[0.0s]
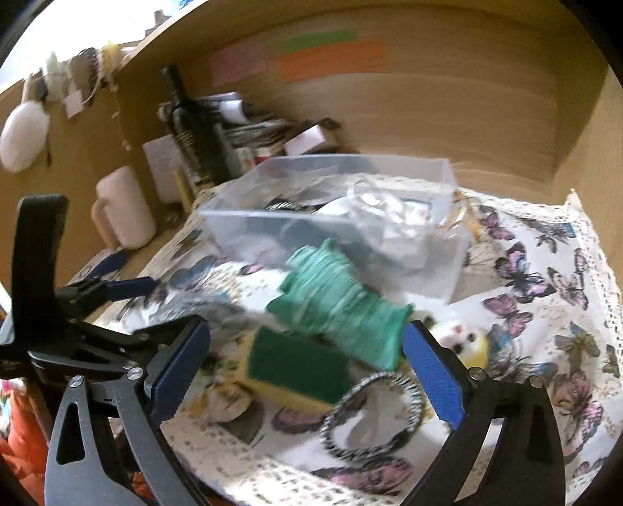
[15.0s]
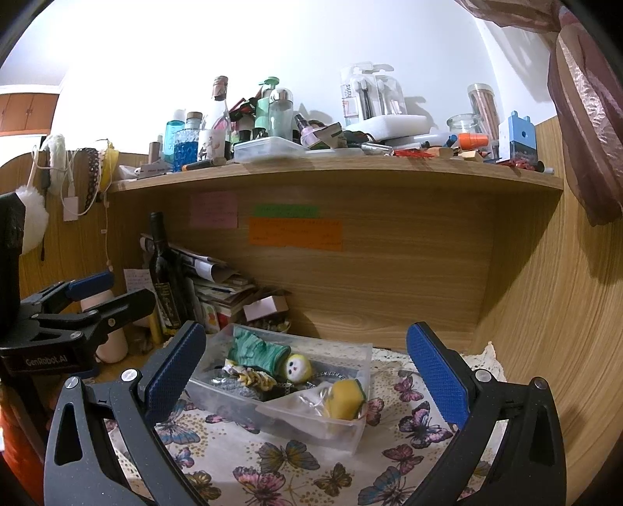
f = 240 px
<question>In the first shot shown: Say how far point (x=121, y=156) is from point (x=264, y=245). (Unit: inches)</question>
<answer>15.0 inches</answer>
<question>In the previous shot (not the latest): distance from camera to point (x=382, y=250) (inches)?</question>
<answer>7.2 inches</answer>
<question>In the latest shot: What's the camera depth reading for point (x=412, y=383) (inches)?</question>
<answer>13.1 inches</answer>
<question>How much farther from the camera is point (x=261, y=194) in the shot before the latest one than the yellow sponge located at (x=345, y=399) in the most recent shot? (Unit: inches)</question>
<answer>5.1 inches</answer>
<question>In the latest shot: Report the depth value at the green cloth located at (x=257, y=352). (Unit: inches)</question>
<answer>14.5 inches</answer>
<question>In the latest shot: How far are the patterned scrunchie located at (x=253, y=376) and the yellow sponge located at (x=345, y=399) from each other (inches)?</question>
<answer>4.9 inches</answer>
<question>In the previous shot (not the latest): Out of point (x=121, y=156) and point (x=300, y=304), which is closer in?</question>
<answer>point (x=300, y=304)</answer>
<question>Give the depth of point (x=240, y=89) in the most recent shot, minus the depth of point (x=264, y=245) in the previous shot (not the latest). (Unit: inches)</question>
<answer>9.2 inches</answer>
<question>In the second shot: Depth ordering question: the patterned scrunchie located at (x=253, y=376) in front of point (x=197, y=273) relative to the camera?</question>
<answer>yes</answer>
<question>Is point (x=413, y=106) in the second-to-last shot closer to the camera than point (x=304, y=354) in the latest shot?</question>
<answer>yes</answer>
